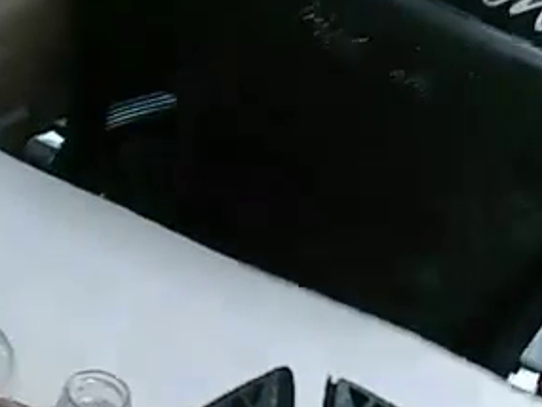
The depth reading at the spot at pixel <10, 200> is 505 mm.
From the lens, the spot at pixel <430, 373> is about 494 mm away.
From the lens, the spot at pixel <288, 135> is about 643 mm away.
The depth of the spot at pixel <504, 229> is 638 mm.
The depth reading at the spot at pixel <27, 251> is 469 mm.
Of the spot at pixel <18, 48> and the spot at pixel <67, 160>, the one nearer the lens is the spot at pixel <67, 160>.
